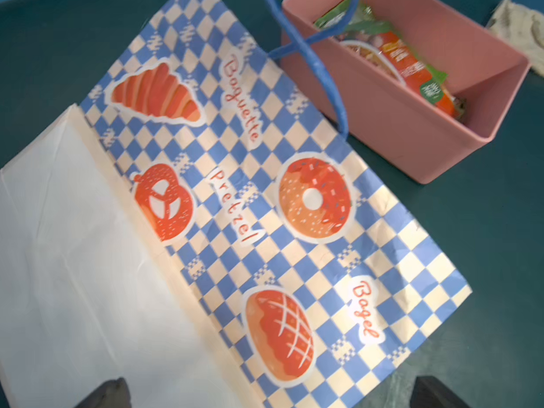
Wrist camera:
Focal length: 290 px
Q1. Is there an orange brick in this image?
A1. no

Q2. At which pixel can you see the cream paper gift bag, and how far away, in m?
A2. [266, 211], 0.17 metres

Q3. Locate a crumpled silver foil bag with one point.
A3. not visible

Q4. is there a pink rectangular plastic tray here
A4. yes

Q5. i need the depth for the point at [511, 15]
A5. 0.46 metres

